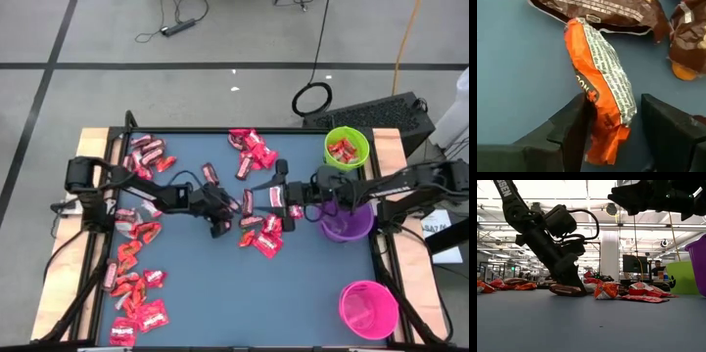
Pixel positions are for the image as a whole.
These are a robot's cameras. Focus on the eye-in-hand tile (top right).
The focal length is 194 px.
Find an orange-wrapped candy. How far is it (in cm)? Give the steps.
Location: (602, 83)
Opposite edges: (591, 26), (615, 158)
Apparent size = √((615 − 591)² + (158 − 26)²) = 134 px
Actual size ≈ 6.3 cm
Distance from the camera = focal length × actual size ÷ apparent size = 194 × 6.3 ÷ 134 = 9.1 cm
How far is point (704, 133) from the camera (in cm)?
6.3
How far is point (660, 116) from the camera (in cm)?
7.9
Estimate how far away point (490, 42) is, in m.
0.115
